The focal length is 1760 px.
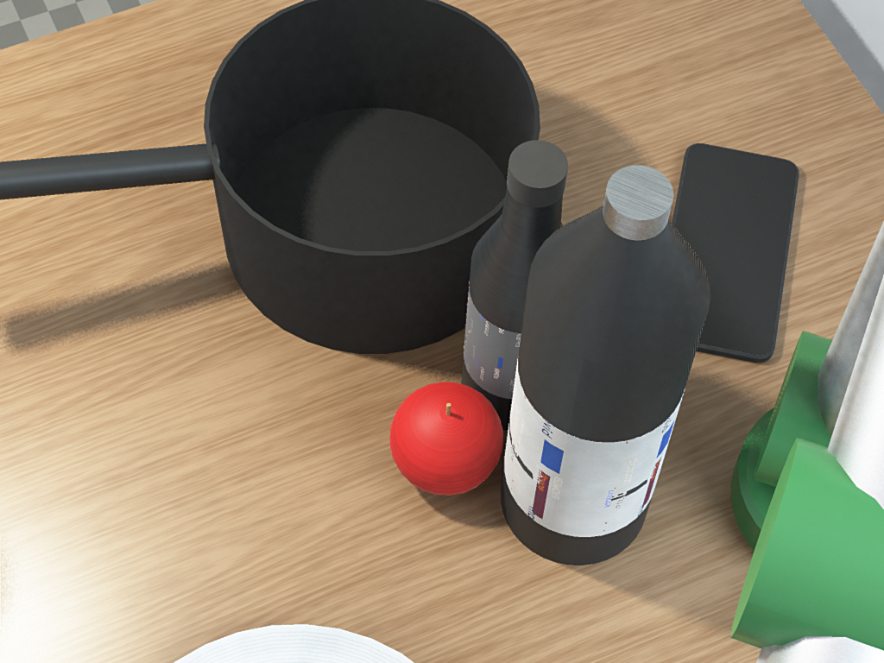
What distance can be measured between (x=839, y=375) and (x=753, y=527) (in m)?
0.148

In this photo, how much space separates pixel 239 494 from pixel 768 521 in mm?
399

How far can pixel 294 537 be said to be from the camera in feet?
3.378

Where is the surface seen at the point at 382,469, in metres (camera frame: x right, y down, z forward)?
(-0.035, 0.082, 1.054)

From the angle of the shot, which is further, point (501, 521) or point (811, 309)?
point (811, 309)

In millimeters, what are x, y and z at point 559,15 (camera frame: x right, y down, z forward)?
(83, -223, 1243)

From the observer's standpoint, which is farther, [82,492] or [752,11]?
[752,11]

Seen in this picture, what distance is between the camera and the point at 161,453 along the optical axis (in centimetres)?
105.5

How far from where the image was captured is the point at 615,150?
1183 mm

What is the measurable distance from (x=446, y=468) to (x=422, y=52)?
29.1 centimetres

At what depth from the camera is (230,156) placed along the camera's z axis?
1.124 metres

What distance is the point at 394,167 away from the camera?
1165mm

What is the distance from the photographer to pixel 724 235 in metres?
1.140

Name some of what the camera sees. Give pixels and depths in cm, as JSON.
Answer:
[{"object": "phone", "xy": [738, 243], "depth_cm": 113.7}, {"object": "bottle", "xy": [601, 372], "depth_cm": 83.4}]

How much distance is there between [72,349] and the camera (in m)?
1.091

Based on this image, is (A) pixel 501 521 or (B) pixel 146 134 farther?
(B) pixel 146 134

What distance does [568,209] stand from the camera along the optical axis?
1157mm

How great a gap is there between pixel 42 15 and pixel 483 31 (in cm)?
133.1
